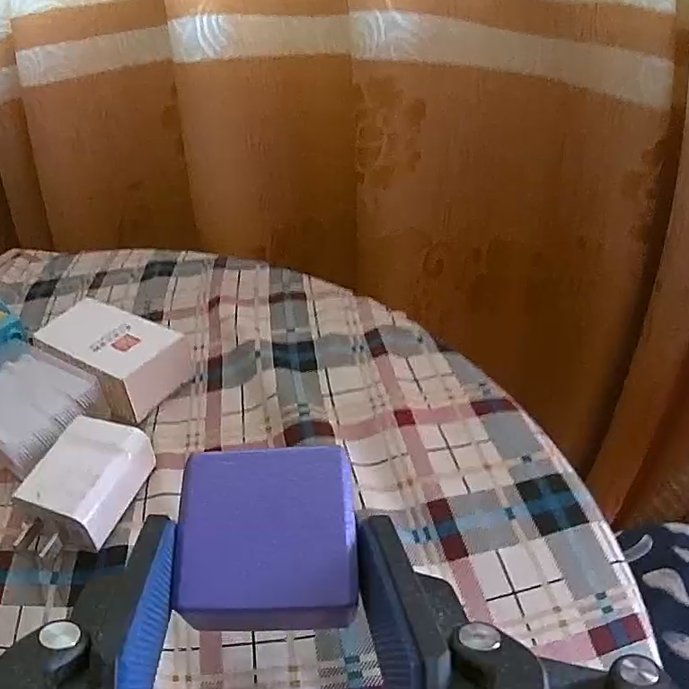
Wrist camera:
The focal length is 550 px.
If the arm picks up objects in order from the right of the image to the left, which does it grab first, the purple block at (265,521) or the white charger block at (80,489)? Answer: The purple block
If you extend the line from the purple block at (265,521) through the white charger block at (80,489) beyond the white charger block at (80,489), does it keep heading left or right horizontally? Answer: Left
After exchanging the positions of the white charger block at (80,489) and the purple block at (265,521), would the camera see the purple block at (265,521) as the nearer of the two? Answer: No
